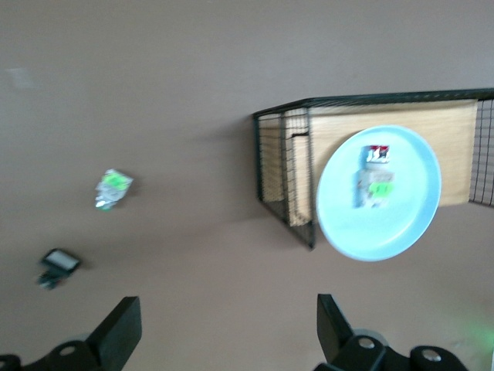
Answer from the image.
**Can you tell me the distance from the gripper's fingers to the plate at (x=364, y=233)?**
about 11.9 in

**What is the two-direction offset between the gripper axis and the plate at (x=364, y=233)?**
6.7 in right, 0.9 in down

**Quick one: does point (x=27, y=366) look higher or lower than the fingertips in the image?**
lower

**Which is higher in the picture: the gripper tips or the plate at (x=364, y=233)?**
the plate at (x=364, y=233)

